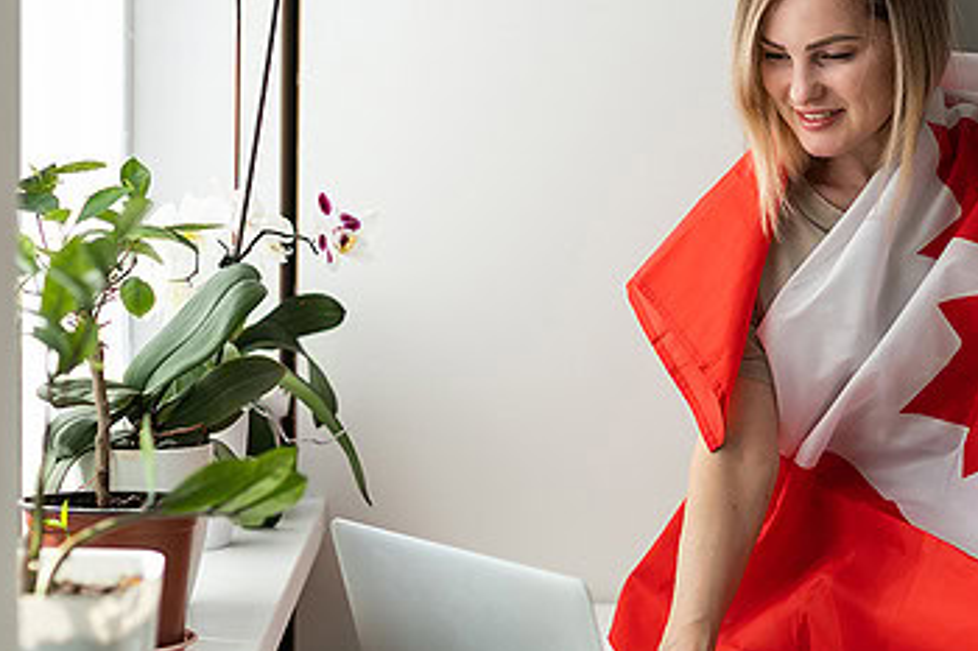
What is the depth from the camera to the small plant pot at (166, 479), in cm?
166.0
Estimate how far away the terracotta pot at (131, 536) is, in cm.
140.4
